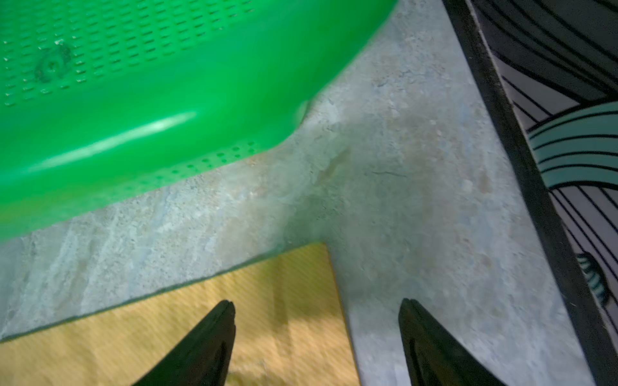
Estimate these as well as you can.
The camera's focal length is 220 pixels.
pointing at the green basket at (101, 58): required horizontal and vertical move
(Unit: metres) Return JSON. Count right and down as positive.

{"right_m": -0.139, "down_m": -0.097}

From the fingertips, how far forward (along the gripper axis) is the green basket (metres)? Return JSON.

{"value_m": 0.099}

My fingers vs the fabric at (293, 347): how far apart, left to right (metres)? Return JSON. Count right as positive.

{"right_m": -0.011}

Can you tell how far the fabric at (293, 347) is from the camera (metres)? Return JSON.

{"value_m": 0.115}

